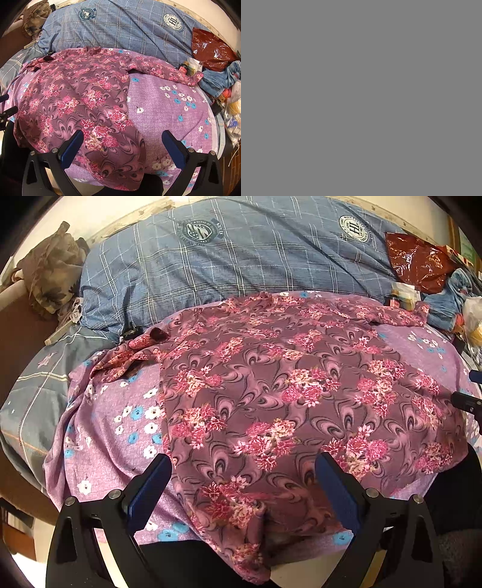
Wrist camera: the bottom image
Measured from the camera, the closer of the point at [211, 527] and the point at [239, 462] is the point at [211, 527].
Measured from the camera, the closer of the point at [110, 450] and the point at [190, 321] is the point at [110, 450].
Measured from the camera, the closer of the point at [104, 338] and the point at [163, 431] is the point at [163, 431].
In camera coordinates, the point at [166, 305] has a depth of 47.9 centimeters.
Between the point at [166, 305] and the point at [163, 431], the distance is 44.1 centimeters.
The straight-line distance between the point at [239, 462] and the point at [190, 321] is 33.9 centimeters.
